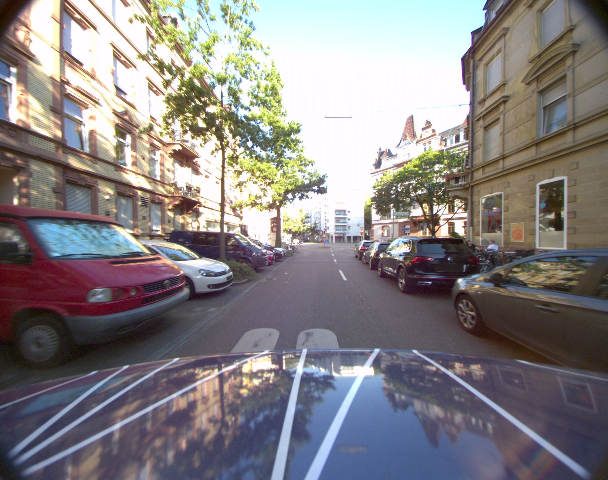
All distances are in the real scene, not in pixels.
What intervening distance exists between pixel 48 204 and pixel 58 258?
29.6 ft

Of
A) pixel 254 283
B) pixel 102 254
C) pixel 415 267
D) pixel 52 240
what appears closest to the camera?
pixel 52 240

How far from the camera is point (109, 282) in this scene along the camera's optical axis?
2.80 m

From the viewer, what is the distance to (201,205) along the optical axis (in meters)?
19.6

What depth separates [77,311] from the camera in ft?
7.95

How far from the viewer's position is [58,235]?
309 centimetres

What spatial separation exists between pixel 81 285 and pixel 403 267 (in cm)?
630

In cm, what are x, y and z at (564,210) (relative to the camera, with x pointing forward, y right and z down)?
(806, 977, -121)

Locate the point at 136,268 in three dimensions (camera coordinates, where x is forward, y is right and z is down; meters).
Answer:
(3.37, -2.67, 0.42)

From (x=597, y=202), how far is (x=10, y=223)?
46.7ft

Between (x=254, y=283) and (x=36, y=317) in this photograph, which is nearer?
(x=36, y=317)

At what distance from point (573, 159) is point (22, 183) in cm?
1990

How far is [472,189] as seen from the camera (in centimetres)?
1264

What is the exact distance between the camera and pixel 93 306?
99.9 inches

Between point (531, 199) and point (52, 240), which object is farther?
point (531, 199)

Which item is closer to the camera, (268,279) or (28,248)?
(28,248)

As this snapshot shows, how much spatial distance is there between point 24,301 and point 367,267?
12690 millimetres

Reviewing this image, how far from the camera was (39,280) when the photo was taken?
8.00 ft

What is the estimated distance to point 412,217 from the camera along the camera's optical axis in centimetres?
3816

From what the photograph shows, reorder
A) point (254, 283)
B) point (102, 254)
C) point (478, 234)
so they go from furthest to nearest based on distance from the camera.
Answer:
point (478, 234), point (254, 283), point (102, 254)

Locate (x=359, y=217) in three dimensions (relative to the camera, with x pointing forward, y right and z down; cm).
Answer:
(7955, 2007, -942)

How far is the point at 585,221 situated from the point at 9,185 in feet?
66.8

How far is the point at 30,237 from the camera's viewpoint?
269cm
